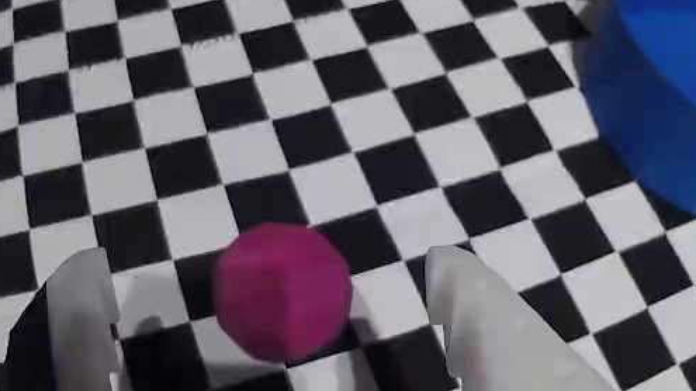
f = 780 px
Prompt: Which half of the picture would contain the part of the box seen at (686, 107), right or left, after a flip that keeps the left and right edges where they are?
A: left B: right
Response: B

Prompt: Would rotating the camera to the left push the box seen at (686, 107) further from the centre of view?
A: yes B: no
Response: A

